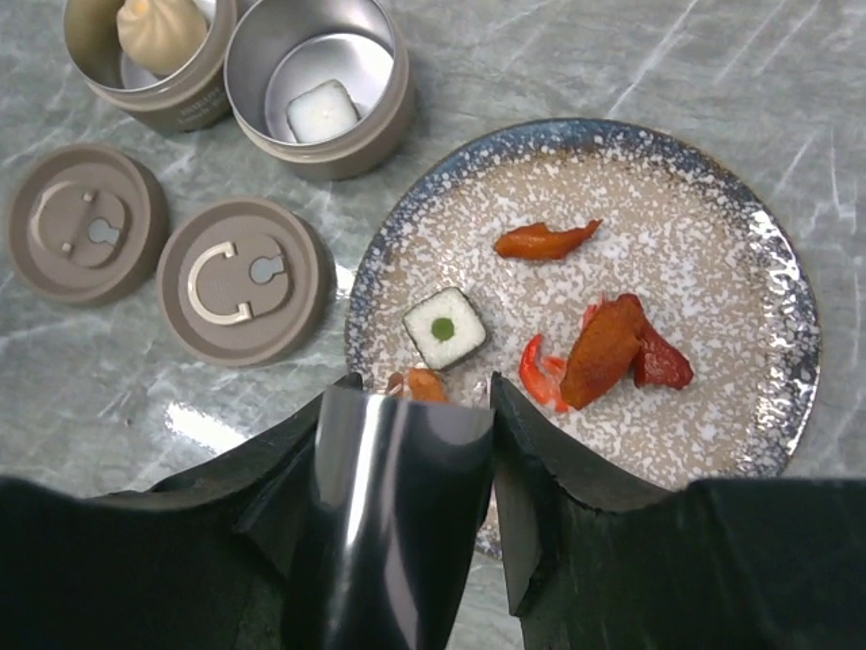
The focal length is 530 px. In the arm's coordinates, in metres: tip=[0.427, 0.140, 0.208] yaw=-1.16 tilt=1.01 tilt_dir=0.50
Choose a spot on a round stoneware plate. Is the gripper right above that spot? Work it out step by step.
Round stoneware plate: pixel (704, 244)
Where the gripper would land: (424, 388)
Error right in the picture ~ 0.138 m
Error up in the picture ~ 0.089 m
Picture right, in the arm's axes = (cos(yaw), sin(yaw)) = (cos(-1.16), sin(-1.16)) = (0.399, -0.917)
Picture up, in the arm's axes = (-sin(yaw), cos(yaw)) = (0.917, 0.399)
Move = error right * picture right + error up * picture up = 0.138 * (0.399, -0.917) + 0.089 * (0.917, 0.399) = (0.137, -0.091) m
Target = tip + move = (0.427, 0.140) + (0.137, -0.091) = (0.564, 0.049) m
Length of the move = sqrt(0.137**2 + (-0.091)**2) = 0.164 m
Lined up (within 0.02 m)? 0.164 >= 0.02, so no
